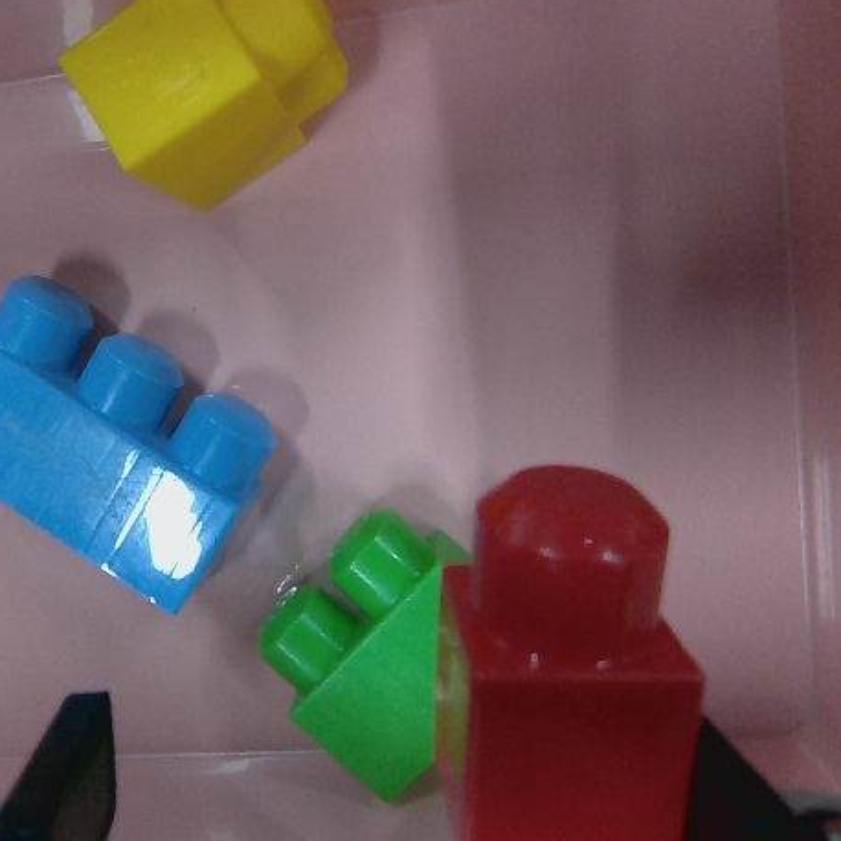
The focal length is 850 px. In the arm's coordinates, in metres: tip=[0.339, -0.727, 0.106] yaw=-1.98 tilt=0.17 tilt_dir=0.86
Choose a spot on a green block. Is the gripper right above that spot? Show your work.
Green block: at (355, 660)
Going straight down, the gripper lands at: (393, 597)
Gap right in the image ≈ -0.011 m
Gap up in the image ≈ -0.018 m
Image right, in the arm's axes = (cos(yaw), sin(yaw)) = (cos(-1.98), sin(-1.98)) = (-0.398, -0.917)
Image up, in the arm's axes = (-sin(yaw), cos(yaw)) = (0.917, -0.398)
Move = gap right × image right + gap up × image up = -0.011 × (-0.398, -0.917) + (-0.018) × (0.917, -0.398) = (-0.012, 0.017) m
Goal = tip + move = (0.339, -0.727) + (-0.012, 0.017) = (0.327, -0.710) m
Distance to move = √((-0.012)² + 0.017²) = 0.021 m
Lined up (within 0.02 m)? 0.021 ≥ 0.02, so no
